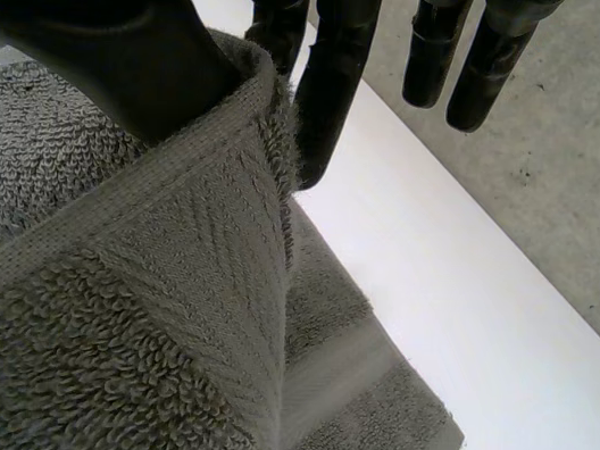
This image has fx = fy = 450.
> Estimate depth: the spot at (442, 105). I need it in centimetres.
Roughly 68.6cm
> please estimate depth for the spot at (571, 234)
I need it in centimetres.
Roughly 60.8cm
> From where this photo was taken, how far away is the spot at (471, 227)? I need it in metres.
Roughly 0.616m
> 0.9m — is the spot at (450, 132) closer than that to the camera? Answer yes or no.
Yes
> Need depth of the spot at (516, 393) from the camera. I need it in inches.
Roughly 18.8in
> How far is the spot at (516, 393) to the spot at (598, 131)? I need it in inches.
Roughly 13.6in
